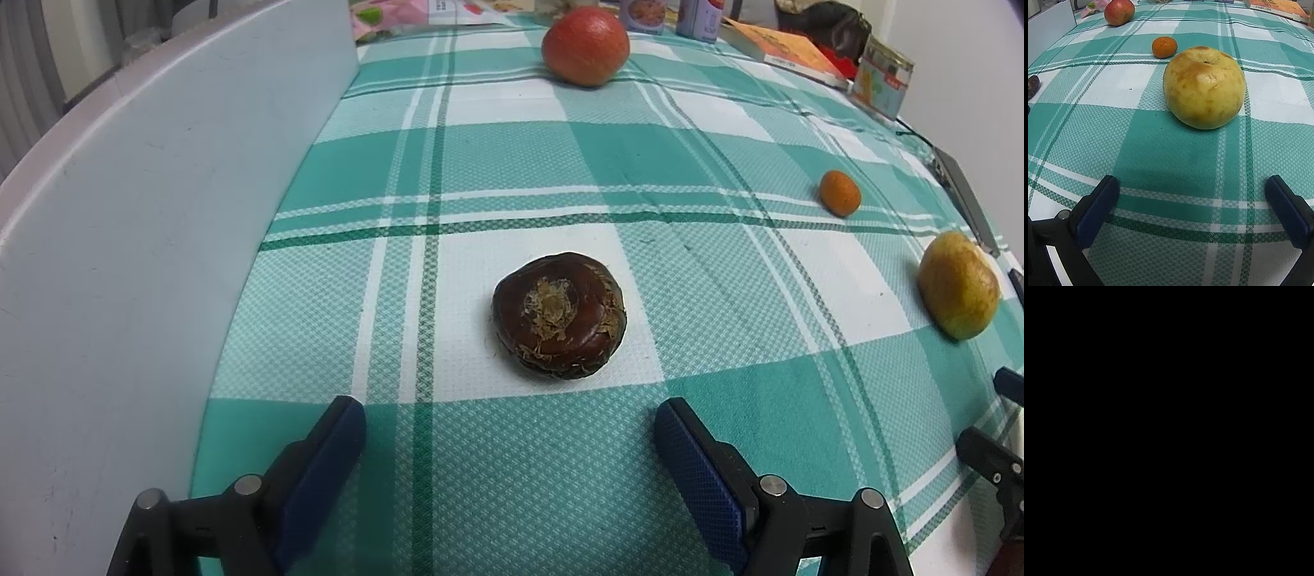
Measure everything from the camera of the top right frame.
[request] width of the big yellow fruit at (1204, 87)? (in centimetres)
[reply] 5.9 centimetres
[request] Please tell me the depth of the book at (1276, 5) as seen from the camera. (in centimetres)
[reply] 39.4 centimetres
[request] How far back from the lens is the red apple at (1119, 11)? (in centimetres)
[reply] 27.2 centimetres
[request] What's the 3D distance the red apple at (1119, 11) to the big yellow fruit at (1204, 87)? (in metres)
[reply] 0.313 metres
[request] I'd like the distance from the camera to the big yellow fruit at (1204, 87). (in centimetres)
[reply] 10.3 centimetres
